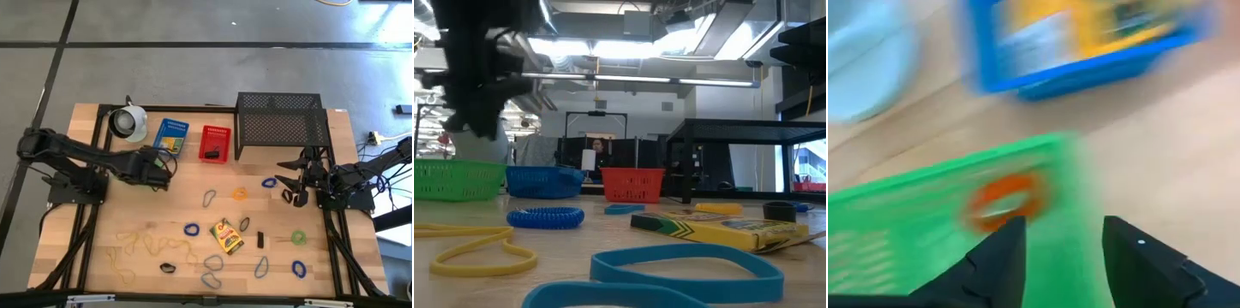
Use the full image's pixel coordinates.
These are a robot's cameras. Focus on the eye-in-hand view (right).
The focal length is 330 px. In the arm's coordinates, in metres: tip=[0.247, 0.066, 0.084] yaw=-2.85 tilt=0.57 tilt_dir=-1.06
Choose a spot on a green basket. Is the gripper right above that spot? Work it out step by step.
Green basket: at (925, 248)
Spot straight below the gripper: (1072, 236)
Offset right in the picture ≈ -0.098 m
Offset up in the picture ≈ -0.006 m
Picture right, in the arm's axes = (cos(yaw), sin(yaw)) = (cos(-2.85), sin(-2.85)) = (-0.958, -0.287)
Picture up, in the arm's axes = (-sin(yaw), cos(yaw)) = (0.287, -0.958)
Move = offset right · picture right + offset up · picture up = -0.098 · (-0.958, -0.287) + (-0.006) · (0.287, -0.958) = (0.092, 0.034) m
Goal = tip + move = (0.247, 0.066) + (0.092, 0.034) = (0.339, 0.100) m
Distance to move = √(0.092² + 0.034²) = 0.098 m
Lined up (within 0.02 m)? 0.098 ≥ 0.02, so no
